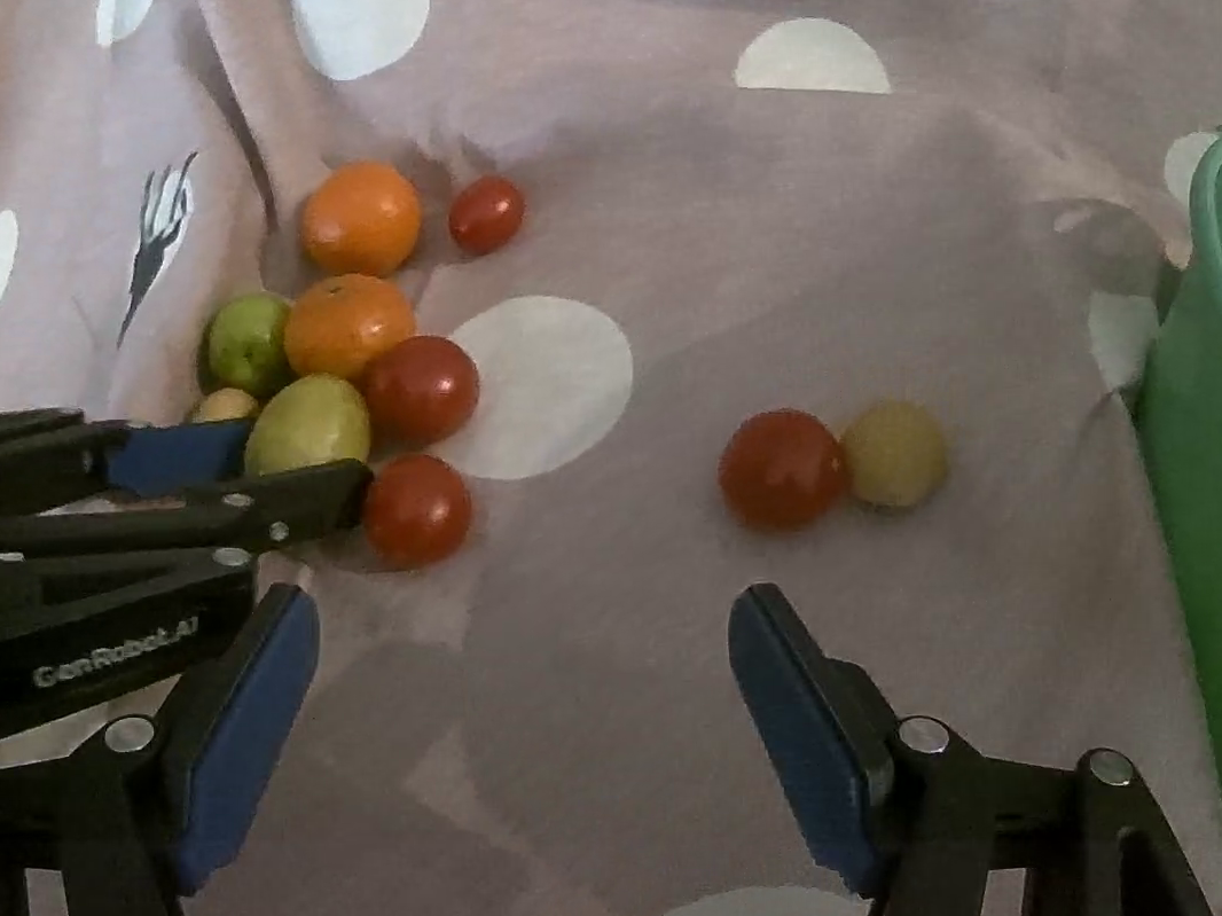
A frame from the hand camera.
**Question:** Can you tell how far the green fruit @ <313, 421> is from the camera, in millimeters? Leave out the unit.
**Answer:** 185

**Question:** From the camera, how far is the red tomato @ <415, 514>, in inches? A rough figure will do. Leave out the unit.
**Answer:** 7

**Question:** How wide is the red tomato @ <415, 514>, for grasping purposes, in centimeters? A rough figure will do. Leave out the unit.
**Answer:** 3

